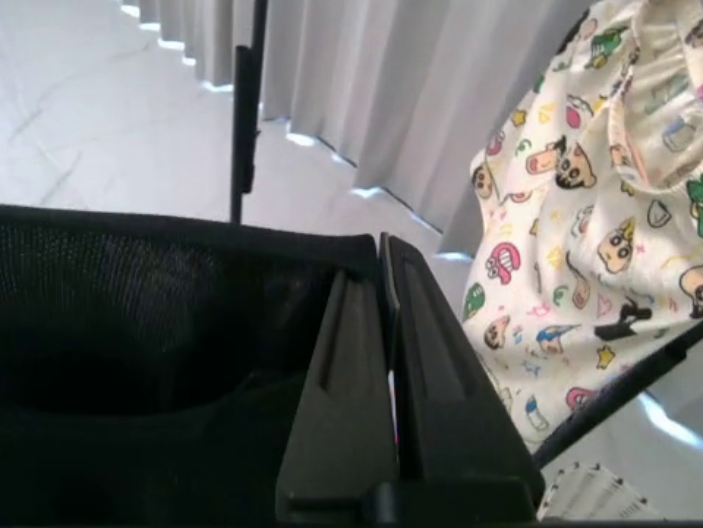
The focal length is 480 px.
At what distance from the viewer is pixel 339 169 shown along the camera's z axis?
70.34 inches

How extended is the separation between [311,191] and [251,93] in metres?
0.871

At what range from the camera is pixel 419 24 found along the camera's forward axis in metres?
1.334

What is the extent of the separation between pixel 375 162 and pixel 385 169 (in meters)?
0.052

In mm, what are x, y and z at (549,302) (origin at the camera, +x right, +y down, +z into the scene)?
(216, 42, 528)

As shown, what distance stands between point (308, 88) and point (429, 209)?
0.637m

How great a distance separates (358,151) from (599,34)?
1.291 meters

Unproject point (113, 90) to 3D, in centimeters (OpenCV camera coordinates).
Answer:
(-92.6, -67.5, 182.4)

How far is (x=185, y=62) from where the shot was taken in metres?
2.033

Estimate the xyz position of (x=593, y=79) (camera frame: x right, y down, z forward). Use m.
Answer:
(0.249, -0.189, 0.496)

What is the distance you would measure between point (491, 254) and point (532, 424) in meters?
0.216

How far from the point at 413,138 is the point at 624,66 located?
114.2 centimetres

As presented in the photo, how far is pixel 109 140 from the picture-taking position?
164.0cm

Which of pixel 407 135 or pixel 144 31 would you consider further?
pixel 144 31

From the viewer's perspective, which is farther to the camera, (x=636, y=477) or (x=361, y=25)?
(x=361, y=25)

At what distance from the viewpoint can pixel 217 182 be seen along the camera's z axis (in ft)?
5.250

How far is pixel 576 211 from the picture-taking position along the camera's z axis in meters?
0.505

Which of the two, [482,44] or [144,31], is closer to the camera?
[482,44]

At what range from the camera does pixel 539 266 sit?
0.546m

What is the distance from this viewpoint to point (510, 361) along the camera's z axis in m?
0.542

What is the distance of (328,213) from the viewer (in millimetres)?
1629

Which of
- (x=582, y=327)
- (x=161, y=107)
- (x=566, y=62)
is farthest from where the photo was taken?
(x=161, y=107)

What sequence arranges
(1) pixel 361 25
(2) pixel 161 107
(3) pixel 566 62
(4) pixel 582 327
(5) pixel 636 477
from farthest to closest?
1. (2) pixel 161 107
2. (1) pixel 361 25
3. (5) pixel 636 477
4. (3) pixel 566 62
5. (4) pixel 582 327
